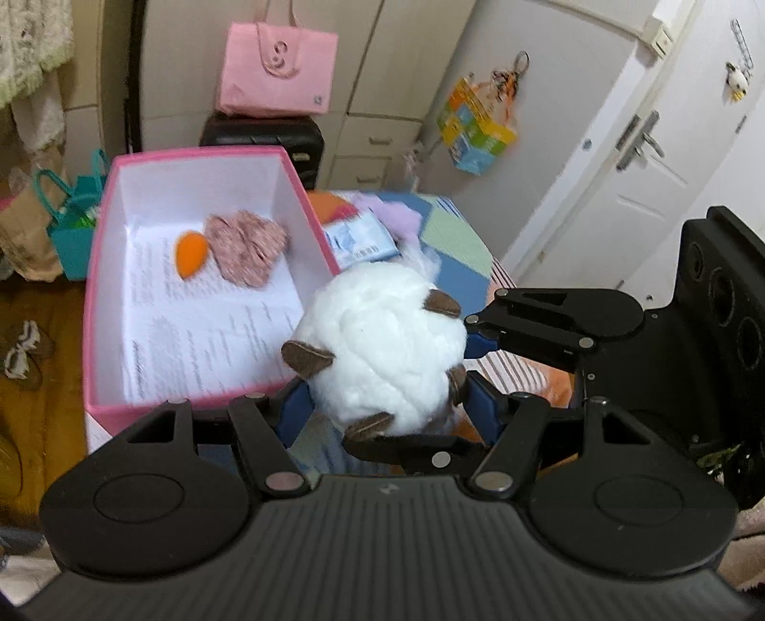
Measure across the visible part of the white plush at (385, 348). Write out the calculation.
True size ≈ 6.9 cm
Edges: (293, 337), (462, 358)
Size in pixels = √((462 − 293)² + (358 − 337)²) = 170 px
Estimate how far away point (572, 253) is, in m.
1.098
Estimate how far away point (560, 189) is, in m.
0.860
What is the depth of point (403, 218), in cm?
48.8
